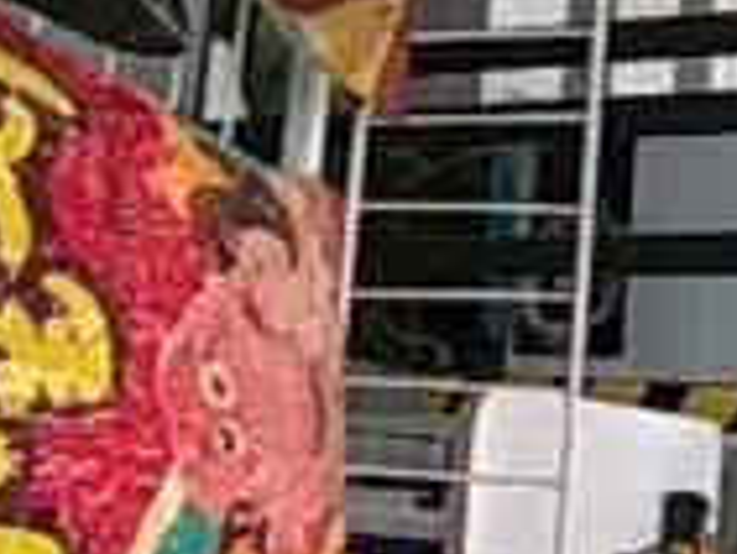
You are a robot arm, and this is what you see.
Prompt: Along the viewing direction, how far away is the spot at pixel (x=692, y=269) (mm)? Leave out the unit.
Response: 1457

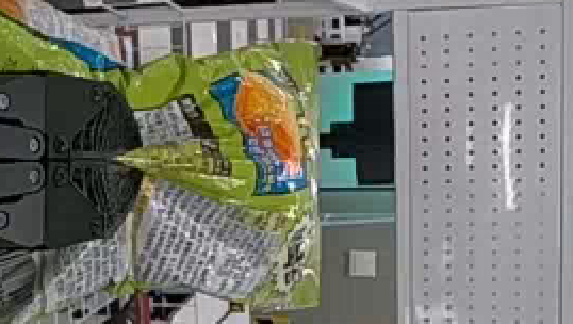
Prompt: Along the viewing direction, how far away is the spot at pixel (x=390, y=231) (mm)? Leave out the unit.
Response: 2140

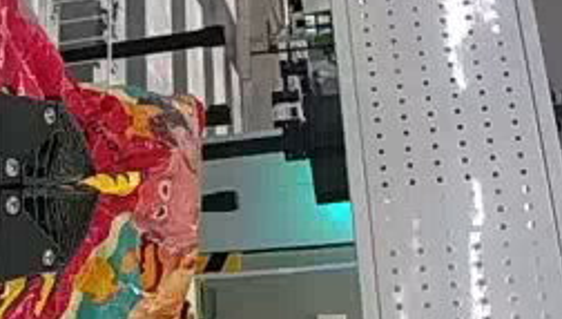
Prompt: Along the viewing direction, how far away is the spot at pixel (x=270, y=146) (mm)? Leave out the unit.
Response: 1420

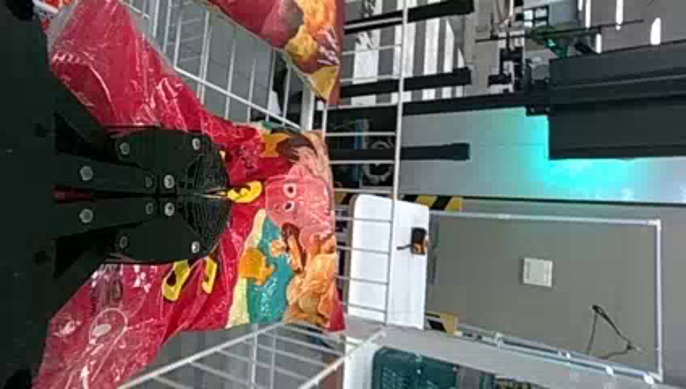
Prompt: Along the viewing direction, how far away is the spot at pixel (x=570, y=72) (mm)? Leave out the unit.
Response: 1084

